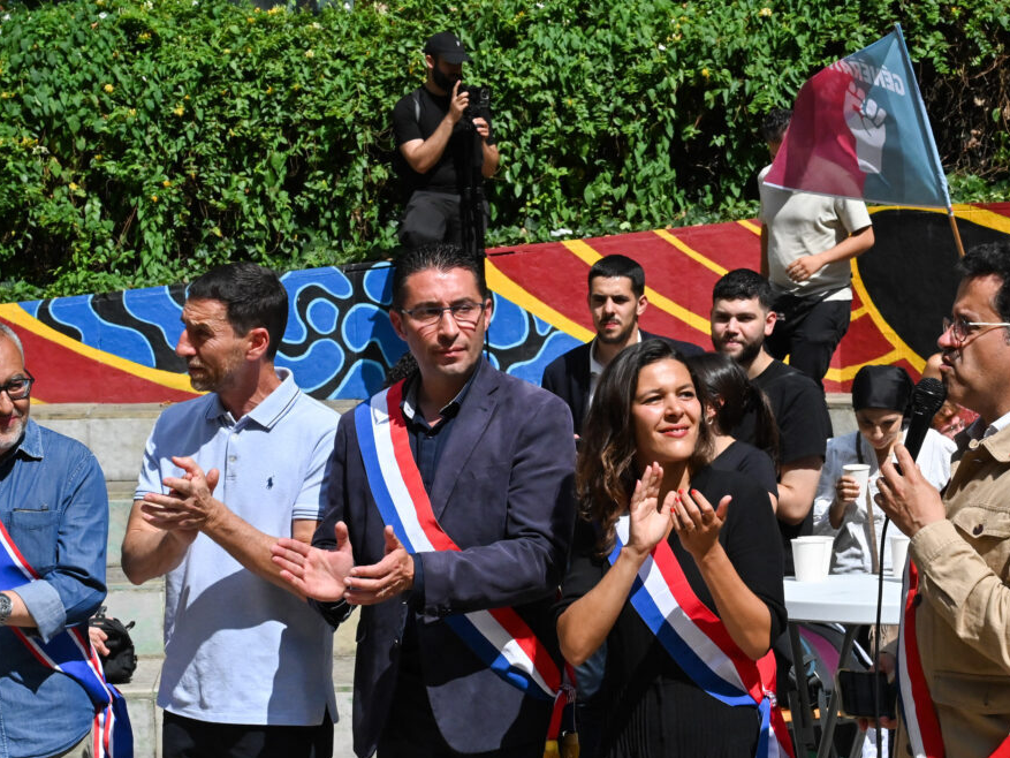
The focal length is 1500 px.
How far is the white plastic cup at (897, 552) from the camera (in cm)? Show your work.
Edges: (900, 532), (891, 575)
True size ≈ 13.7 cm
Size in pixels = √((900 − 891)² + (575 − 532)²) = 44 px
Depth = focal length × true size ÷ size in pixels = 1500 × 13.7 ÷ 44 = 467.0 cm
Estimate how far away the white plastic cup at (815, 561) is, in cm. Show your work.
Edges: (812, 535), (812, 582)
True size ≈ 14.5 cm
Size in pixels = 582 − 535 = 47 px
Depth = focal length × true size ÷ size in pixels = 1500 × 14.5 ÷ 47 = 462.8 cm
